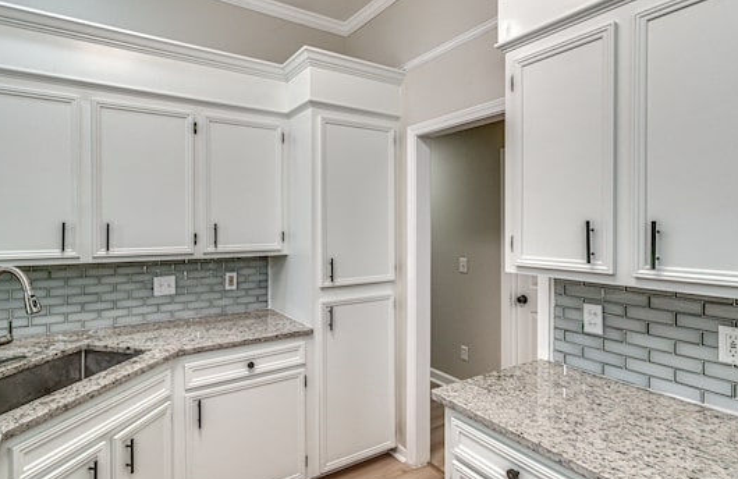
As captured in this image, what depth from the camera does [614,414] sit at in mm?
1366

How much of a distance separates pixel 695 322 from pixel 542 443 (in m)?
0.69

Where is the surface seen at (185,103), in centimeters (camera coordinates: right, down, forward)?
(-101, -75, 225)

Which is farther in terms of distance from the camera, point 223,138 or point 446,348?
point 446,348

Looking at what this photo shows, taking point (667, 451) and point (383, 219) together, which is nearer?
point (667, 451)

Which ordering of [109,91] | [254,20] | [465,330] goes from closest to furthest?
1. [109,91]
2. [254,20]
3. [465,330]

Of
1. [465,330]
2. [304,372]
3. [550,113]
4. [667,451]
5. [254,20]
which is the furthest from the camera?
[465,330]

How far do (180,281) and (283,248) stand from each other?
0.66 m

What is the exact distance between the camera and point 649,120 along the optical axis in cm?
130

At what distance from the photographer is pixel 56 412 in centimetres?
129

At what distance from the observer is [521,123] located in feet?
5.36

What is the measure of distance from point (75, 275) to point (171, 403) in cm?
90

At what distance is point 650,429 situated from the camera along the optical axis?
1.27m

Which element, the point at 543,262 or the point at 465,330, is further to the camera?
the point at 465,330

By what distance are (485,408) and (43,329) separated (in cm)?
218

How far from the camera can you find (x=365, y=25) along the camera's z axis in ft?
9.96

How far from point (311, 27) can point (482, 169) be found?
1.76 metres

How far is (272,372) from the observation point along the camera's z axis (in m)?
2.28

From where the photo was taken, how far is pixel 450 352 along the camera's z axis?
3.88m

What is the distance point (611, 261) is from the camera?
1390 mm

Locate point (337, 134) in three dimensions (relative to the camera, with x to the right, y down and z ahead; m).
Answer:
(-0.19, -0.62, 2.47)

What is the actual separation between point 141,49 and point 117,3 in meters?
0.56

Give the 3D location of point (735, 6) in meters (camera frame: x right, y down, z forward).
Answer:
(0.94, -0.60, 1.15)
